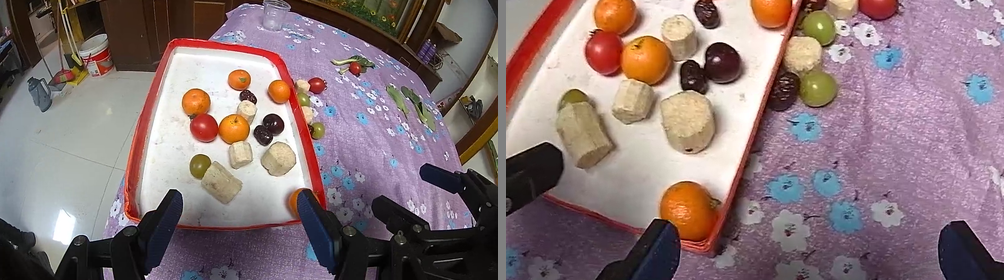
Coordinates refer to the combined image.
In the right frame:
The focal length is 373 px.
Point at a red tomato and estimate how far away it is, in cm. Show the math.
Location: (877, 2)
Edge pixels: (857, 3), (899, 3)
Size in the image = 899 - 857 = 42 px
True size ~ 3.6 cm
Depth = focal length * true size / size in the image = 373 * 3.6 / 42 = 32.0 cm
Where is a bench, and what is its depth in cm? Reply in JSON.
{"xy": [918, 130], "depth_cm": 25.7}
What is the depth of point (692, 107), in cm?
22.0
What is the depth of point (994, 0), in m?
0.34
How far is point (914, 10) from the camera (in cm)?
32.2
